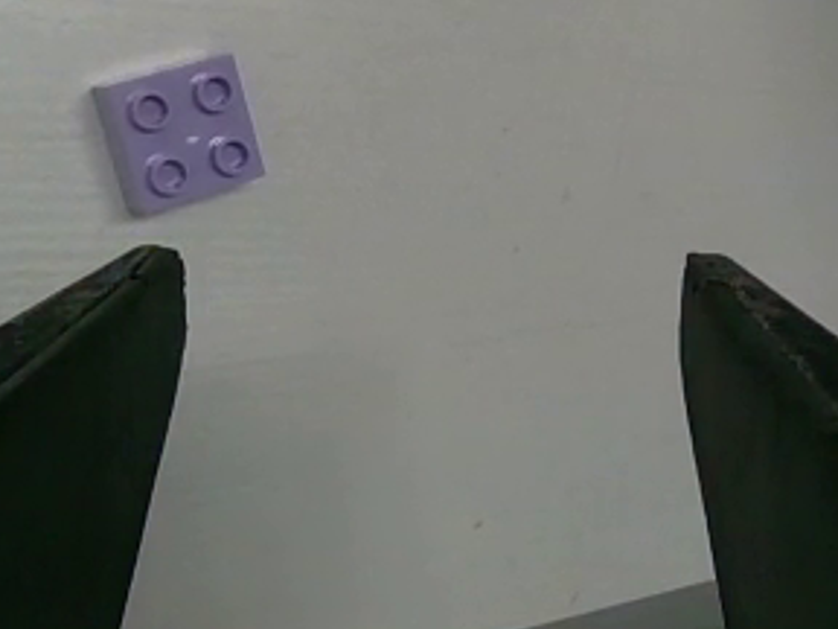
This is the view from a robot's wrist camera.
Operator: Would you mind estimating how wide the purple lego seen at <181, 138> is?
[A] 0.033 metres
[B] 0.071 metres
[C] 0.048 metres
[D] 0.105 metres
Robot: [A] 0.033 metres
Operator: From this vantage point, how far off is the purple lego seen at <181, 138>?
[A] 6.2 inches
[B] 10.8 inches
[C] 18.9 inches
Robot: [B] 10.8 inches
